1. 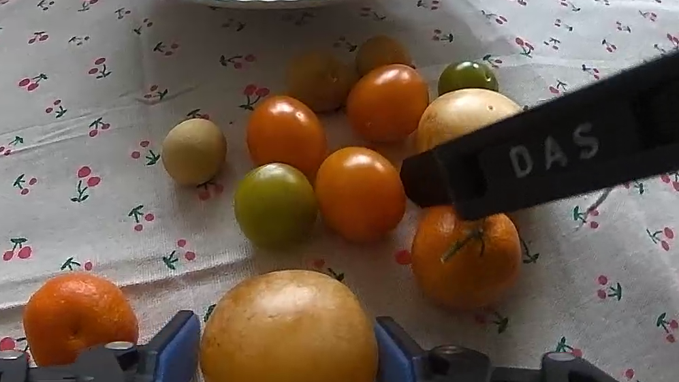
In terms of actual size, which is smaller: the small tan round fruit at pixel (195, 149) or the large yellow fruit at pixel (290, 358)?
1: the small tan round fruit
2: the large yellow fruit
1
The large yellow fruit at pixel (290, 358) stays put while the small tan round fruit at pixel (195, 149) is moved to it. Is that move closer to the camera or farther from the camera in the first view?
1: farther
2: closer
2
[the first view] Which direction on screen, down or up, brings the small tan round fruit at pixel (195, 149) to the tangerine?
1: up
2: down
2
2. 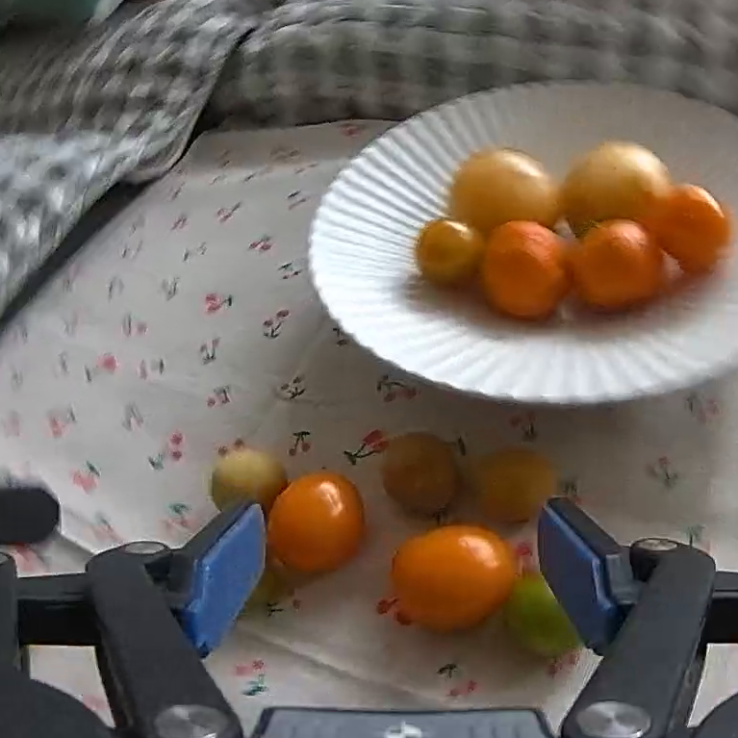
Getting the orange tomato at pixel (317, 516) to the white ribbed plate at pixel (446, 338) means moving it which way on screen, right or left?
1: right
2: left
1
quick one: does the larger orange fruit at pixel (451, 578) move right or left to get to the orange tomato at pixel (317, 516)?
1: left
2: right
1
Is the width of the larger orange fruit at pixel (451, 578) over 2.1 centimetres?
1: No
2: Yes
2
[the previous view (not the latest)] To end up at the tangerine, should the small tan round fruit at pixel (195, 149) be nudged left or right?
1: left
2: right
1
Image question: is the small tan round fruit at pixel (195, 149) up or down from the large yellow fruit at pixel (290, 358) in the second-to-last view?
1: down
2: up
2
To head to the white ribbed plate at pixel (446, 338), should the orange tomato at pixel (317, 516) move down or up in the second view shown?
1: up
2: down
1
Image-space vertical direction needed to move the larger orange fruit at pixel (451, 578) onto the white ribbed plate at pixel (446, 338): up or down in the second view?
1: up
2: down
1
